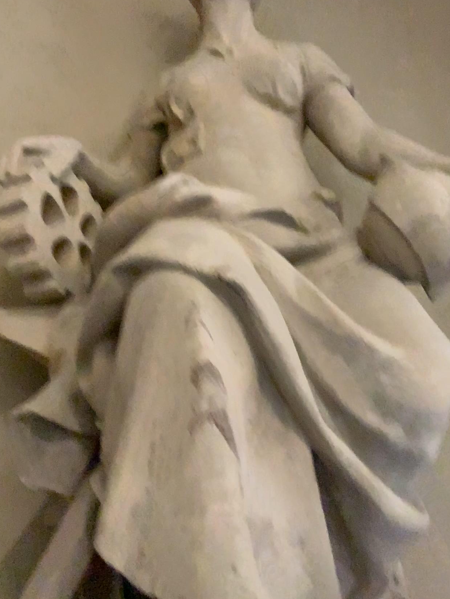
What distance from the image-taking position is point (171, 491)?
950 mm

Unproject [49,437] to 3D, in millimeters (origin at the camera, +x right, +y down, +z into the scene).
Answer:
(-465, 366, 1547)

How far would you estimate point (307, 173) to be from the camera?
2.14 metres

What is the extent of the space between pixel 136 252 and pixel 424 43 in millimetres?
2520

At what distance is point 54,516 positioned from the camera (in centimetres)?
215

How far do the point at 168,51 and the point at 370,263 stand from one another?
1.96m

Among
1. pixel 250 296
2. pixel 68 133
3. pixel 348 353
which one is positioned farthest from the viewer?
pixel 68 133

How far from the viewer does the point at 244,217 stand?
5.37ft

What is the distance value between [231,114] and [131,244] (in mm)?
1022

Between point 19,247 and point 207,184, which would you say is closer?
point 19,247

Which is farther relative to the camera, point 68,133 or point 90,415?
point 68,133

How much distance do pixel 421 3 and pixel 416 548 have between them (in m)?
2.72

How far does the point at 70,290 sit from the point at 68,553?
79 centimetres

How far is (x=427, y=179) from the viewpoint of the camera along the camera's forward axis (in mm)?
1578

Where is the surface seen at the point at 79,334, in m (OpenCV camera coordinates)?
(-0.35, 0.08, 1.40)

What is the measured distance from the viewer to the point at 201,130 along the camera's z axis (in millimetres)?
2126

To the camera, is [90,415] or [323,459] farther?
[90,415]

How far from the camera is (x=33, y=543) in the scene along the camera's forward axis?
6.88ft

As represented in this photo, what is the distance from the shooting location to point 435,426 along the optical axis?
1348 millimetres

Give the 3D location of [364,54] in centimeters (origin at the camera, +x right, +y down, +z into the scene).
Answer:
(75, -132, 310)

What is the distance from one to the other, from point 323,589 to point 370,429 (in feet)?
1.15

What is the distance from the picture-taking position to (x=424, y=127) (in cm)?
285

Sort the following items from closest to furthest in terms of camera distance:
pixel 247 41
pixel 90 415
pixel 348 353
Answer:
pixel 348 353 < pixel 90 415 < pixel 247 41
